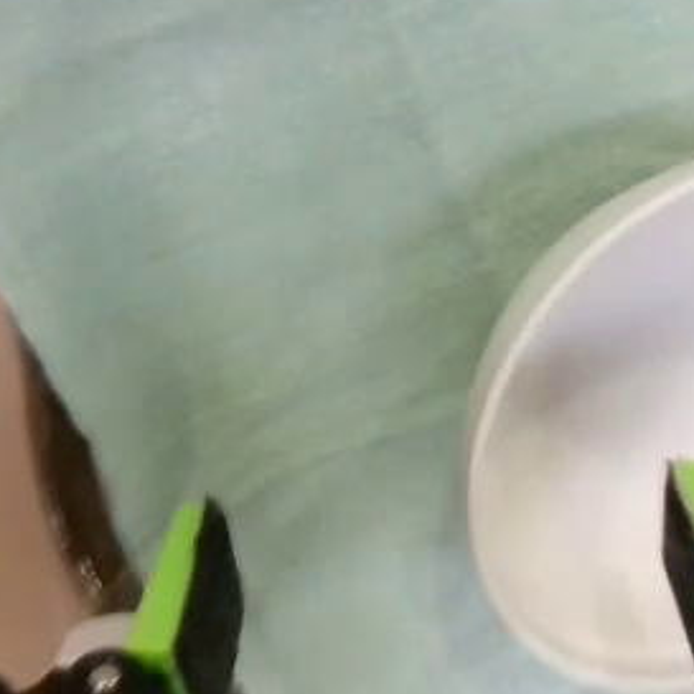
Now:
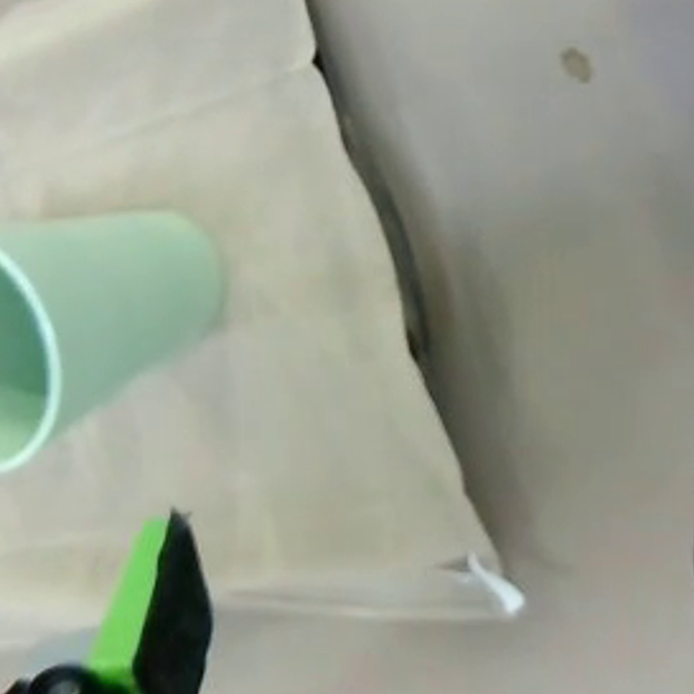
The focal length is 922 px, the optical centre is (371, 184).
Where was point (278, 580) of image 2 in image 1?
out of view
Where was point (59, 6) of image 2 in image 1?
out of view
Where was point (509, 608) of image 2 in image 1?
out of view
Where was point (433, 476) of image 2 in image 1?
out of view
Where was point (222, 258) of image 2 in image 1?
out of view
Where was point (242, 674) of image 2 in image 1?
out of view
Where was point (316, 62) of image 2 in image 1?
out of view
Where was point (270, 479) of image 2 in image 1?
out of view
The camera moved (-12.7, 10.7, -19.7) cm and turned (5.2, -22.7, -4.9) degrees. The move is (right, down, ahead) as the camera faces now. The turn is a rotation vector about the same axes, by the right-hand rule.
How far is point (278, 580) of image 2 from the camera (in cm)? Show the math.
Match in image 1: out of view, so can't triangulate
Depth by eye ~ 43.4 cm
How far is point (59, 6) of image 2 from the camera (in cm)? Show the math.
Match in image 1: out of view, so can't triangulate
Depth by eye ~ 41.1 cm
